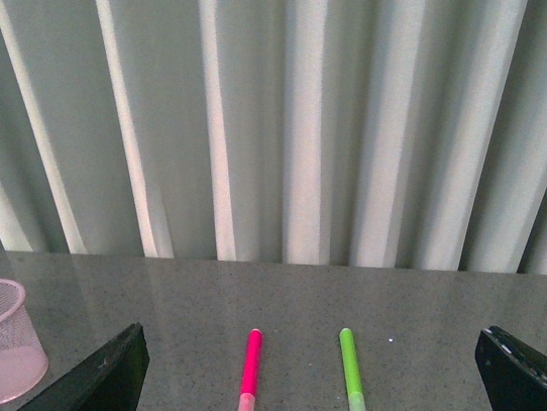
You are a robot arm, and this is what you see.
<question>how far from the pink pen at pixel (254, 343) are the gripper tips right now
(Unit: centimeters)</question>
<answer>~38.3 cm</answer>
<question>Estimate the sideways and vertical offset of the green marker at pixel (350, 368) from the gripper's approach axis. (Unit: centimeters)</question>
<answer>7.7 cm right and 26.4 cm down</answer>
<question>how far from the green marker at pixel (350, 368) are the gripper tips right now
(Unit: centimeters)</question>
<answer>~36.3 cm</answer>
